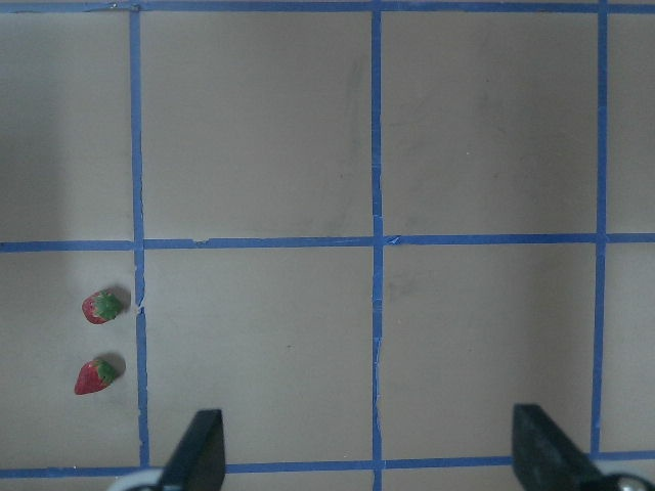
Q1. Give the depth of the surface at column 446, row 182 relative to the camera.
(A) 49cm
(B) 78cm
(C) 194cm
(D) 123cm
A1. A

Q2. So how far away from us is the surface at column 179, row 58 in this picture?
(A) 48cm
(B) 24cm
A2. A

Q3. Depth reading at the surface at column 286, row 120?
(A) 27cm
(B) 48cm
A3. B

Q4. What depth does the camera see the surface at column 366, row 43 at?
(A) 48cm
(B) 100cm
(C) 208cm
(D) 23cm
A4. A

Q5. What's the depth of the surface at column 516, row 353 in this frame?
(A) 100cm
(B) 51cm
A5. B

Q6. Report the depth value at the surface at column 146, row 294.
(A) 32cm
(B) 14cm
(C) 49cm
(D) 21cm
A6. C

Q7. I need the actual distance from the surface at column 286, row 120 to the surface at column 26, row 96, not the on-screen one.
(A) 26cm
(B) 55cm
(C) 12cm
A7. A

